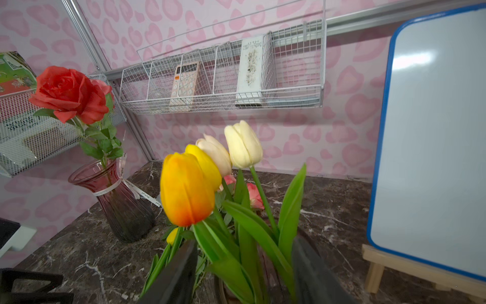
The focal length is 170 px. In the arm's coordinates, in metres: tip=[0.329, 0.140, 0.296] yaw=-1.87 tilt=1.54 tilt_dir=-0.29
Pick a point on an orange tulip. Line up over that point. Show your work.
Orange tulip: pixel (185, 189)
Going straight down, the gripper lands: below the image
Gap right in the image: about -0.029 m
Gap up in the image: about 0.018 m
Image right, in the arm's axes = (cos(yaw), sin(yaw)) = (cos(-1.87), sin(-1.87)) = (-0.295, -0.956)
Image up, in the arm's axes = (-sin(yaw), cos(yaw)) = (0.956, -0.295)
Move = gap right * image right + gap up * image up = -0.029 * (-0.295, -0.956) + 0.018 * (0.956, -0.295) = (0.026, 0.022) m
Target = tip + move = (0.329, 0.140) + (0.026, 0.022) = (0.355, 0.162) m
Length of the move = sqrt(0.026^2 + 0.022^2) = 0.034 m
Lined up before moving (within 0.02 m)? 0.034 >= 0.02, so no
